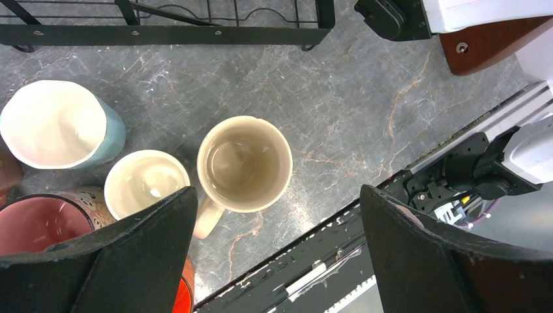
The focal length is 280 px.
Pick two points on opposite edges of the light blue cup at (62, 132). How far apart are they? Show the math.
Actual size ≈ 8.0 cm
Opposite edges: (62, 81), (62, 168)
Size in pixels = 168 − 81 = 87 px
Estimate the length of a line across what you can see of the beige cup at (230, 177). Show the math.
Actual size ≈ 8.8 cm
Opposite edges: (198, 176), (289, 180)
Size in pixels = √((289 − 198)² + (180 − 176)²) = 91 px
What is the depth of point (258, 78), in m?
0.419
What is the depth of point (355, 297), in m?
0.445
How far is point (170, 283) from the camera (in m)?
0.114
